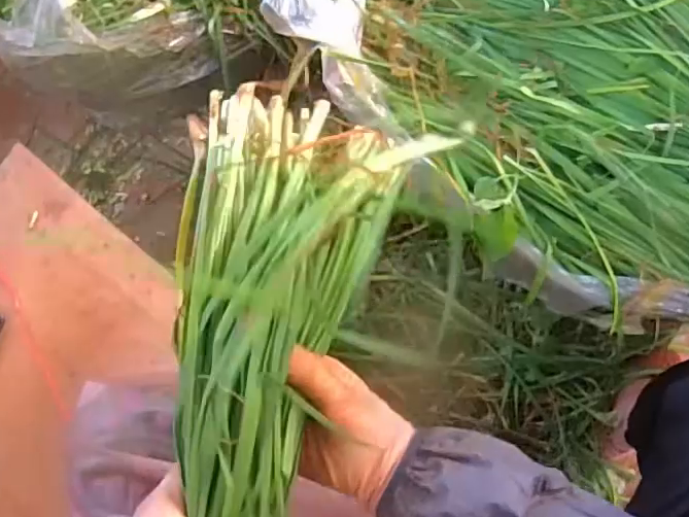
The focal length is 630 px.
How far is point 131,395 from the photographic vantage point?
450mm

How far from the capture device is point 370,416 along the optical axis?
0.36 meters

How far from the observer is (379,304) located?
0.76m

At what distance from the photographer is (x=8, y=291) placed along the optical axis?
625 millimetres

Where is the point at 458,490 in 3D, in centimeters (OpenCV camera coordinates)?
(6.2, 12.2, 31.8)

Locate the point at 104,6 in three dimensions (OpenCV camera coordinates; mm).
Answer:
(-262, -289, 635)

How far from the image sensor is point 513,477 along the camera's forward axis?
0.32m

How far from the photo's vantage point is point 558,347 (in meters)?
0.69

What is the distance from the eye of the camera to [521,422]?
2.235 feet

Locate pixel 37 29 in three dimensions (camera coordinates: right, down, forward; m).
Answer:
(-0.320, -0.251, 0.586)

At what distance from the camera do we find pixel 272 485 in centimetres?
32.9

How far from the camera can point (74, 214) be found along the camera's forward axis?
63.8 cm
